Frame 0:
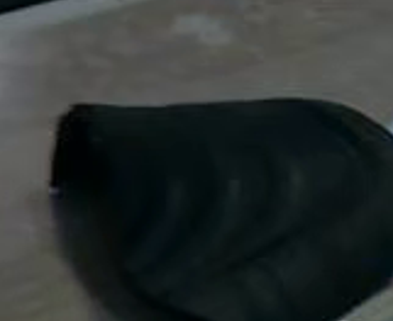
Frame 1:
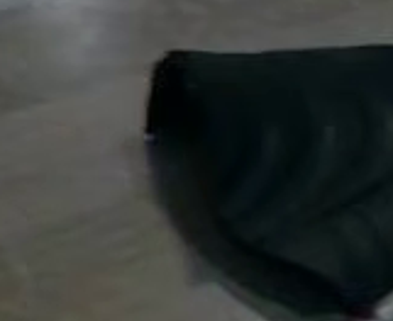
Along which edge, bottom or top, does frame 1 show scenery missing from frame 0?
bottom
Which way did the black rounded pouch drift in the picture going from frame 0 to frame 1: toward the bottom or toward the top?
toward the top
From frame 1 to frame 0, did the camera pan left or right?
right
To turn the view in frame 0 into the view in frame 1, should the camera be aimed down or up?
down
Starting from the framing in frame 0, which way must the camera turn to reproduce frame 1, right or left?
left
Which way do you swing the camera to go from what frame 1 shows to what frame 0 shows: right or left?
right
